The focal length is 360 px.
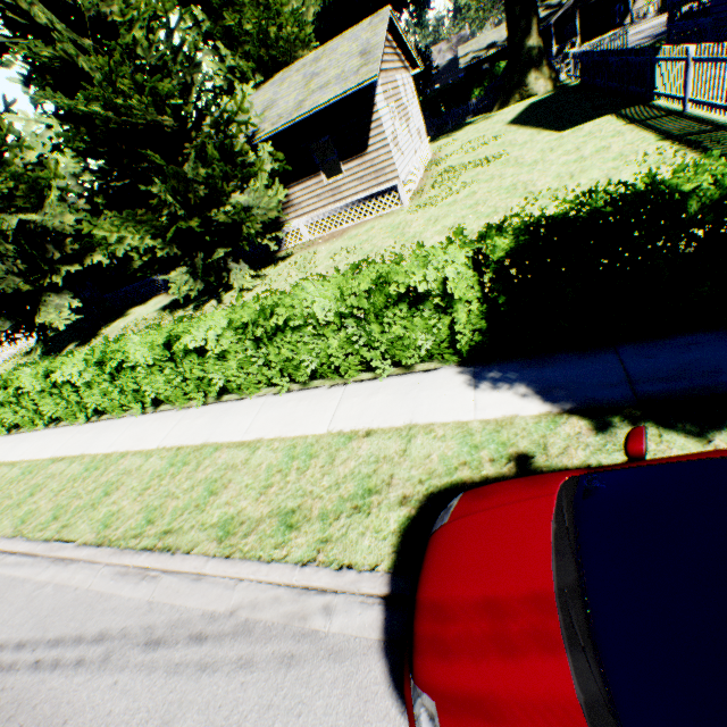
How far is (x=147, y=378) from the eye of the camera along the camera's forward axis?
810cm

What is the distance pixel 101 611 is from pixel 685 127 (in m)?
16.6

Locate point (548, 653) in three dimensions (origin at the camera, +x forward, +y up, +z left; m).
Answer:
(1.92, -1.54, -0.98)

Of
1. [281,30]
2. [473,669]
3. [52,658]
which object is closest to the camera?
[473,669]

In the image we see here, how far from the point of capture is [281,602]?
3.88m

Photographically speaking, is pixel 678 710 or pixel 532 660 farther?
pixel 532 660

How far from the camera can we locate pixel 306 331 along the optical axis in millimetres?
6129

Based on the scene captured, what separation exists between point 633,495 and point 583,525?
342 mm

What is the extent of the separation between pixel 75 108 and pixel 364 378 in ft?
39.6

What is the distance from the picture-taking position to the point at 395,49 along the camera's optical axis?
18.1 m

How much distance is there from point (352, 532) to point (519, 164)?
48.3 feet

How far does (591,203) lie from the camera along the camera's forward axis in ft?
14.8

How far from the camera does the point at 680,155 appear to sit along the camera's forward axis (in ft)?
28.8

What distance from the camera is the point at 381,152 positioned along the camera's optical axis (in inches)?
565

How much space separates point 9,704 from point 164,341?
5.15m

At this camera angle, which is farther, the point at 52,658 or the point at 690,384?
the point at 52,658

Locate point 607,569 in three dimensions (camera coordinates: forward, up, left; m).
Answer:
(2.03, -1.15, -1.36)

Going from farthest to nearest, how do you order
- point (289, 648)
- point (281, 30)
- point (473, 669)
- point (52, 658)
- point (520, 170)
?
1. point (281, 30)
2. point (520, 170)
3. point (52, 658)
4. point (289, 648)
5. point (473, 669)

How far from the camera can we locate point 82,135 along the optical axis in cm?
1108

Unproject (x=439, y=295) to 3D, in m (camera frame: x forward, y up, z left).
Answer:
(5.11, 0.95, -1.06)

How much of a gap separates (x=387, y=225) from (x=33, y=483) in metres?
13.0

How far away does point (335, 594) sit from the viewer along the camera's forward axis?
3.72 meters

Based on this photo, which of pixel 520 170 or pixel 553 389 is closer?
pixel 553 389
